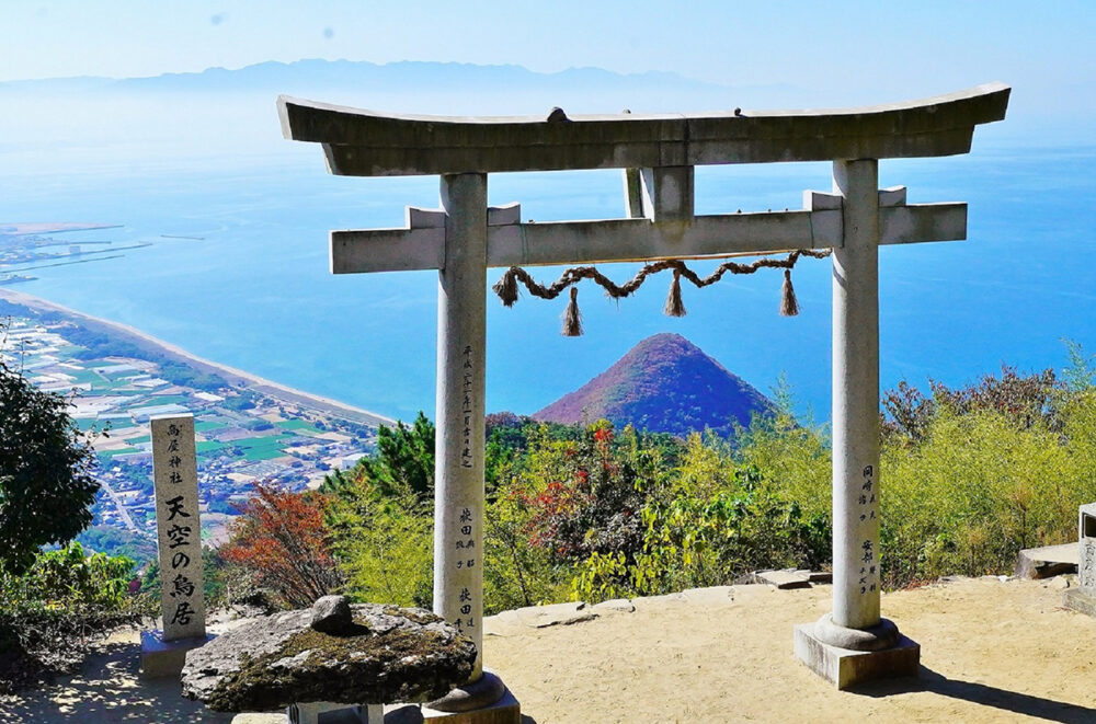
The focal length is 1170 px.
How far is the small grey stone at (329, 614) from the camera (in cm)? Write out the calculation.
Edges: (310, 617), (353, 617)
Physical span ≈ 16.4 cm
Apparent span = 353 − 310 = 43 px
Distance = focal length × physical span / apparent span = 1170 × 16.4 / 43 = 446.2 cm
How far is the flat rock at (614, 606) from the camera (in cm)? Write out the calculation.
Edges: (592, 607), (634, 605)
Physical span ≈ 32.8 cm
Apparent span = √((634 − 592)² + (607 − 605)²) = 42 px
Distance = focal length × physical span / apparent span = 1170 × 32.8 / 42 = 913.7 cm
